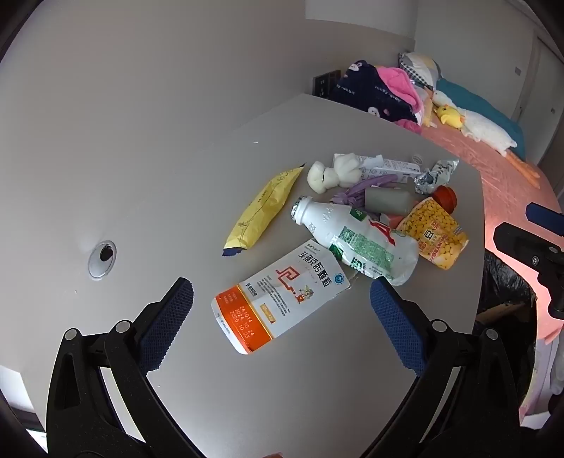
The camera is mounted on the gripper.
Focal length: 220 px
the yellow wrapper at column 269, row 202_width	3.1 centimeters
